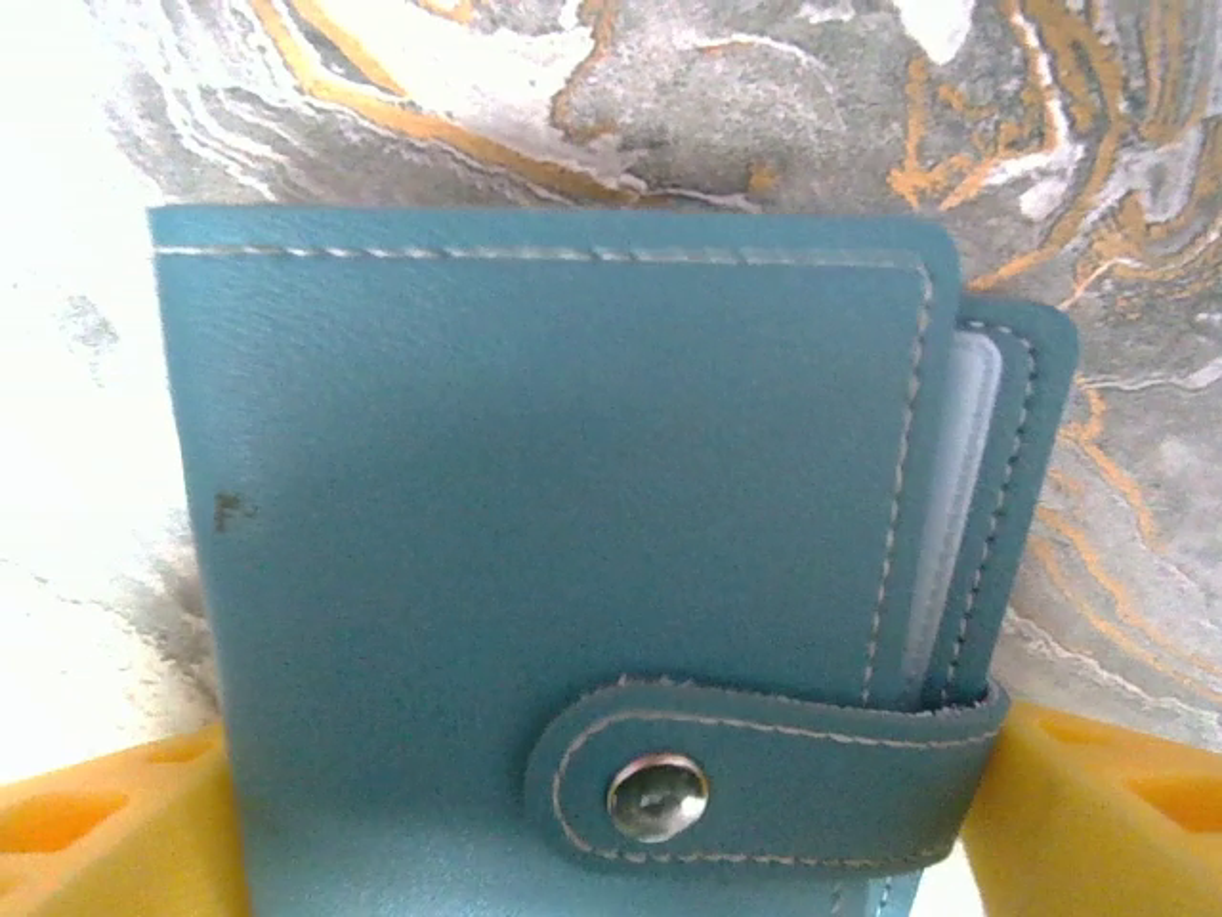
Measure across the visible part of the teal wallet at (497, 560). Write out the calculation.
Actual size ~ 7.4 cm
Opposite edges: (199, 560), (1018, 560)
Apparent size = 1018 - 199 = 819 px
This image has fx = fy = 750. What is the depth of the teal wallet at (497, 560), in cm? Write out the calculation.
Distance = focal length * actual size / apparent size = 750 * 7.4 / 819 = 6.8 cm
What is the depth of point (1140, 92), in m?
0.070
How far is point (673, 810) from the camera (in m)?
0.070
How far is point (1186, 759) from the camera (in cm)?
7.3
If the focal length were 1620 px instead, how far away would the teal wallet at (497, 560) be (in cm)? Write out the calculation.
Distance = focal length * actual size / apparent size = 1620 * 7.4 / 819 = 14.6 cm
